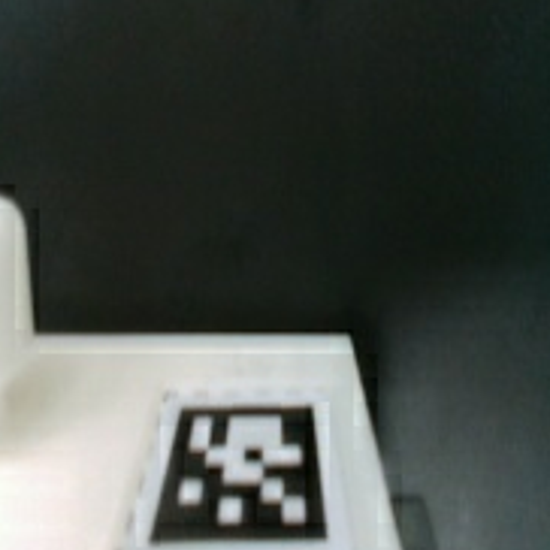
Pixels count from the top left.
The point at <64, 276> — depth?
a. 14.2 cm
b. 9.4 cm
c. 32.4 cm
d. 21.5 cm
b. 9.4 cm

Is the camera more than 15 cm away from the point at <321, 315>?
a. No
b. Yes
a. No

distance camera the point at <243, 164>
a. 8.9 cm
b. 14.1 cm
a. 8.9 cm

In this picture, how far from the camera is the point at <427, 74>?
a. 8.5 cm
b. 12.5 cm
a. 8.5 cm

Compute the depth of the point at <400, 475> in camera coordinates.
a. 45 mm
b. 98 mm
b. 98 mm

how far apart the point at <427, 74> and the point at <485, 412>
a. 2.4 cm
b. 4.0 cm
b. 4.0 cm

